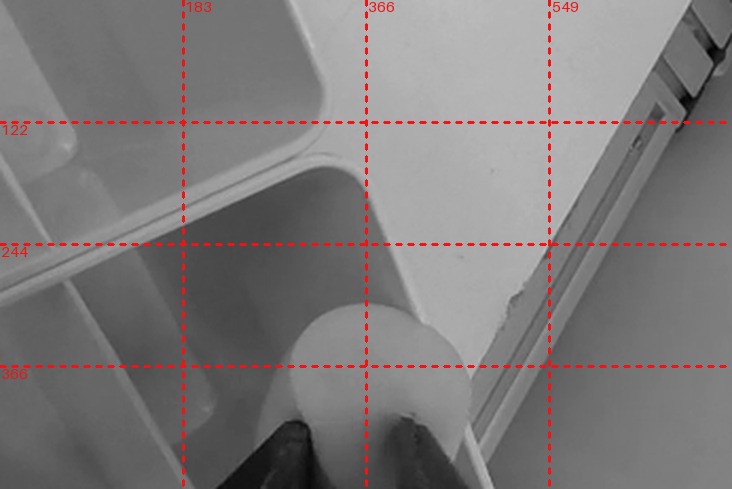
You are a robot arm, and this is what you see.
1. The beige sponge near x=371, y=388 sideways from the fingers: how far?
right 0.3 cm
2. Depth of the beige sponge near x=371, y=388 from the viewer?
roughly 14.3 cm
